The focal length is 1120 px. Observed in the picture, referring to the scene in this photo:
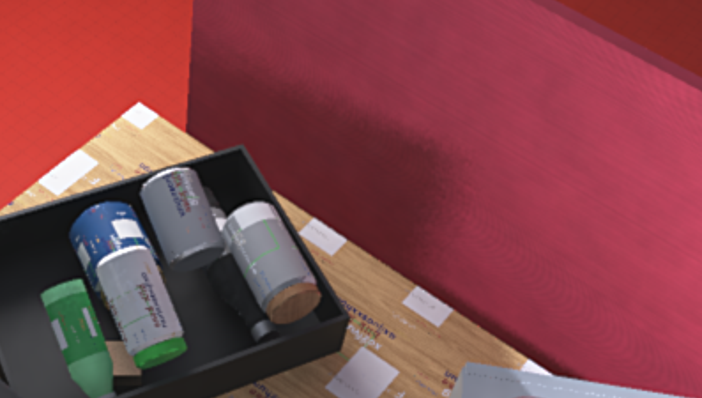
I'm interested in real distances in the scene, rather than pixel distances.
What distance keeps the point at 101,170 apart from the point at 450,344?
52.6 cm

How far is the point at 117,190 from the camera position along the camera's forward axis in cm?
142.3

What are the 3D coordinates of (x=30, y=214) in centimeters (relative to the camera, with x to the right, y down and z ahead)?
(-39.9, 1.9, 137.3)

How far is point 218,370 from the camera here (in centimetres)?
127.8

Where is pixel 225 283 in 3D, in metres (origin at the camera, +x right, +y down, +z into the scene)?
(-0.154, 0.104, 1.374)

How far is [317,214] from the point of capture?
1.742m

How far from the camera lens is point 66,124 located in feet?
8.496

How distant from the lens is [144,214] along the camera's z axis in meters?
1.483

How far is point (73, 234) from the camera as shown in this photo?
1.372m

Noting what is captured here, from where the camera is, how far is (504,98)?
138.2 centimetres

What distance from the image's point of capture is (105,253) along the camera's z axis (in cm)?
133.1

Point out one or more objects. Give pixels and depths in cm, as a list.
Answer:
- bottle [80, 338]: 124.7 cm
- jar [271, 262]: 131.5 cm
